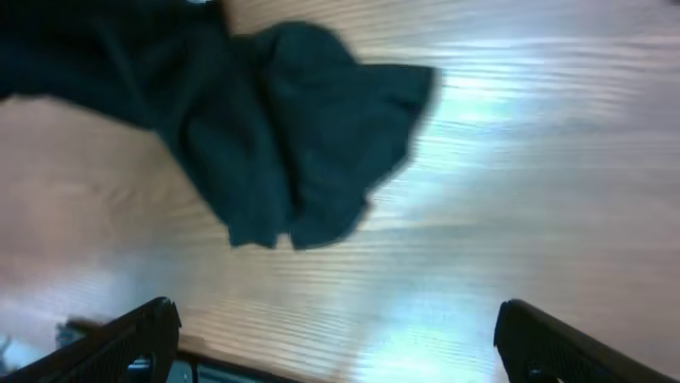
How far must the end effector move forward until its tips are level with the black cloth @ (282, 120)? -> The black cloth @ (282, 120): 301 mm.
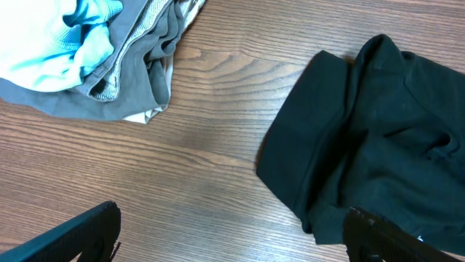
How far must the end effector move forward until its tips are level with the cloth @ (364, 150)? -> The cloth @ (364, 150): 117 mm.
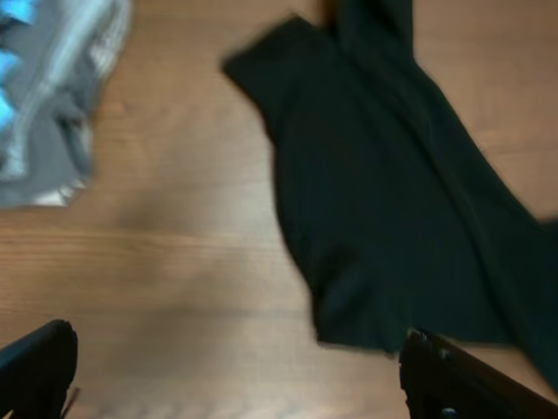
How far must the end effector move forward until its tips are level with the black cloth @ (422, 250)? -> The black cloth @ (422, 250): 253 mm.
